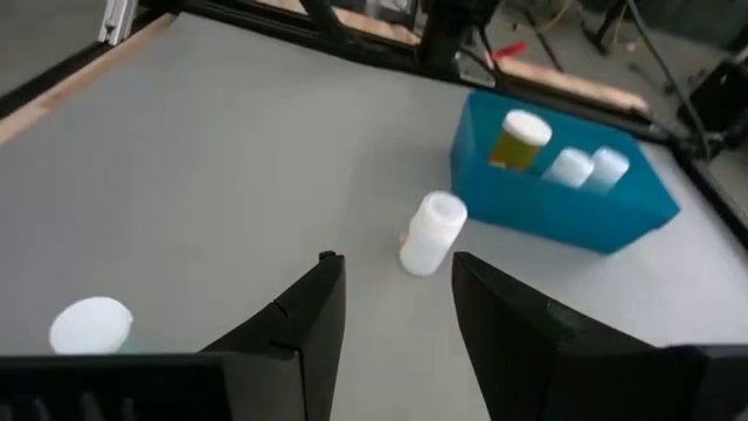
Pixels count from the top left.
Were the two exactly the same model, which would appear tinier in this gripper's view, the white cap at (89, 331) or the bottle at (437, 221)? the bottle
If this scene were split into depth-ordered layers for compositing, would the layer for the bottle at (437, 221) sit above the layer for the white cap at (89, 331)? no
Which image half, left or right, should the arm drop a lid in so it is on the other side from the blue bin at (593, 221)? left
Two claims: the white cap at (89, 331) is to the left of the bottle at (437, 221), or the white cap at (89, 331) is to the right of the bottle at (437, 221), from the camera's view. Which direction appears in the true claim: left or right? left
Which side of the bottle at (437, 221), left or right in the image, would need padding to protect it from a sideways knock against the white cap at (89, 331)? left
